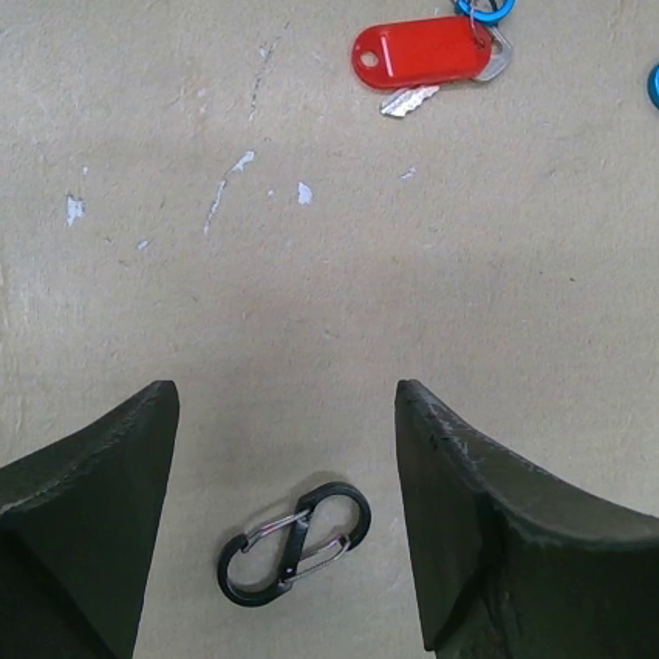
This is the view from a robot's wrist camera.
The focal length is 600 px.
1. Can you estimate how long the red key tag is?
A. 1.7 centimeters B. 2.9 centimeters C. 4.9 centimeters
C
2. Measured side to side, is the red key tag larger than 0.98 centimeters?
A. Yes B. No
A
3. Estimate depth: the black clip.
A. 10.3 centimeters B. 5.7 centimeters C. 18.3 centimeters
C
